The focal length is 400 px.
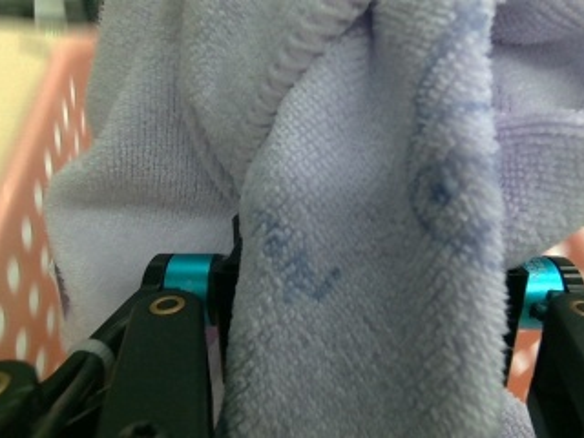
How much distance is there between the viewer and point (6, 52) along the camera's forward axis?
1.183 feet

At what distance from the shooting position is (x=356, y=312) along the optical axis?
0.066 meters

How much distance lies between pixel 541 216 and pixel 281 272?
0.046m

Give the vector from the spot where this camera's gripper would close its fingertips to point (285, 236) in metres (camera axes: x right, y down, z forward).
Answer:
(-0.018, -0.003, -0.044)

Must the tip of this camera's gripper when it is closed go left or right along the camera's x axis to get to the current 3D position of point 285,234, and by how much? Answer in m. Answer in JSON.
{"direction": "left", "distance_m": 0.018}

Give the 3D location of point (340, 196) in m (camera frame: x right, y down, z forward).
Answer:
(0.008, -0.004, 0.068)

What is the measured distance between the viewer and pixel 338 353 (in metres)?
0.066

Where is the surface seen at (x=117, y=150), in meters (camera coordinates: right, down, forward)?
(-0.042, -0.017, 0.097)

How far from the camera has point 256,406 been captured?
65mm

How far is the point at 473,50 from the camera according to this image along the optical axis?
0.056 meters

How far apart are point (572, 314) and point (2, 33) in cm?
48.1

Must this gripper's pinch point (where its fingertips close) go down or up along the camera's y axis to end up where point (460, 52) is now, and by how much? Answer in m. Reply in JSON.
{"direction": "up", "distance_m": 0.031}

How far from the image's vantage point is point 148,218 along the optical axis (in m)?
0.109

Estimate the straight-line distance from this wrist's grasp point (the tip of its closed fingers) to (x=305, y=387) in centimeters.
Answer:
5.3

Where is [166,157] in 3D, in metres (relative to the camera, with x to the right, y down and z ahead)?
(-0.030, -0.015, 0.098)

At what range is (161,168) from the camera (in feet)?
0.323

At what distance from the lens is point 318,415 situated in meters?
0.065

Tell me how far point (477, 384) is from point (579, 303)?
1.29 inches

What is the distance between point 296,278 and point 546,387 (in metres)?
0.051

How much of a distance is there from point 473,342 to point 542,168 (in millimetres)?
32

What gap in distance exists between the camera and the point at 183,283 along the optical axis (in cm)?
8.4
